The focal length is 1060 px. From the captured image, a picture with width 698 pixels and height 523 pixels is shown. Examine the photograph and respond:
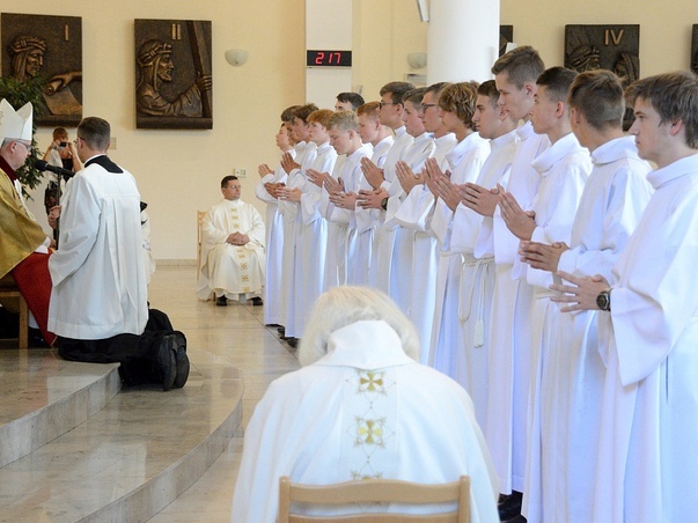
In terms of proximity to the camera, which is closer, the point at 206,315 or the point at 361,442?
the point at 361,442

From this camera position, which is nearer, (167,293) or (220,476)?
(220,476)

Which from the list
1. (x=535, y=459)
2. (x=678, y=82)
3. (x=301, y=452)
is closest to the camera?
(x=301, y=452)

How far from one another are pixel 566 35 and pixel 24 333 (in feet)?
35.3

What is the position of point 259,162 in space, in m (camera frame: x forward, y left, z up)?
(16.48, 1.38, 1.53)

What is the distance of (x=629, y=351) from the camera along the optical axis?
10.8ft

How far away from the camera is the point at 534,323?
13.8 ft

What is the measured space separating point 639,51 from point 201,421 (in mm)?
11741

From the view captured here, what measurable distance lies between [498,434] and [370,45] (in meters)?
9.68

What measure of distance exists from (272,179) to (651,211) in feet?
25.6

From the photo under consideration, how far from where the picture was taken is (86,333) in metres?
6.64

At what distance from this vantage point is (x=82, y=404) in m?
5.81

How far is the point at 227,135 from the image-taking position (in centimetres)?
1636

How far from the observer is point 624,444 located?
11.1 feet

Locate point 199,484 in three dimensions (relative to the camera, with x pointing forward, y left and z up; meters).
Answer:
(5.42, 0.76, -1.13)

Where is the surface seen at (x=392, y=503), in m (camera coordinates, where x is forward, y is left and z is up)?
(2.43, -0.10, -0.55)

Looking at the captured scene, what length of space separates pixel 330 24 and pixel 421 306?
1022 centimetres

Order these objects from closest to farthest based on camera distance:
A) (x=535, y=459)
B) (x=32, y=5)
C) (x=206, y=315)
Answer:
(x=535, y=459) → (x=206, y=315) → (x=32, y=5)

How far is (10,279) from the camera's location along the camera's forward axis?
6963 mm

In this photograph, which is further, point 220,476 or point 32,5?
point 32,5

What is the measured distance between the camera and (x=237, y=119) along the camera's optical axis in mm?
16388

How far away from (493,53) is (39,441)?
3808 mm

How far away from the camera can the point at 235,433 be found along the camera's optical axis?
20.8 ft
